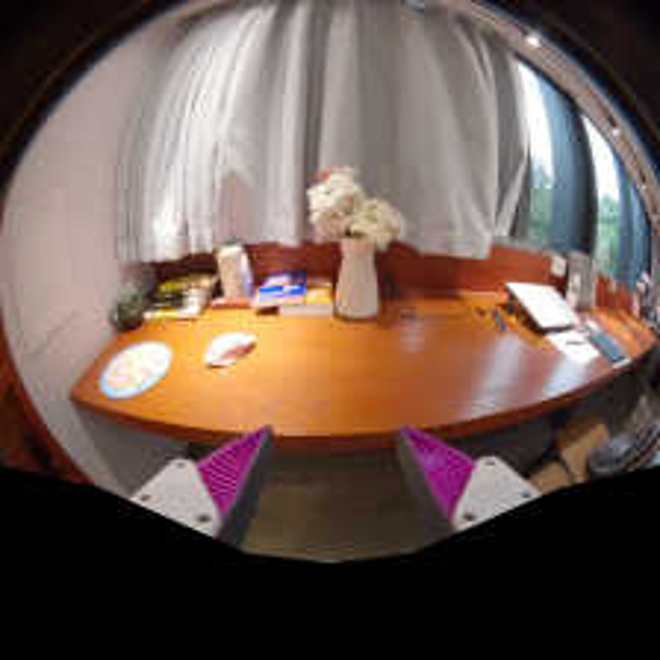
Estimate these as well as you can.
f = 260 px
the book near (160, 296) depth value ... 705 millimeters
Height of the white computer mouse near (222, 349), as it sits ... 33 millimeters
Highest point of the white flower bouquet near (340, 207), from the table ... 377 millimeters
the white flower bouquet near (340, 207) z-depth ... 524 millimeters
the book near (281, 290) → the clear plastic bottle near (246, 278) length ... 113 millimeters
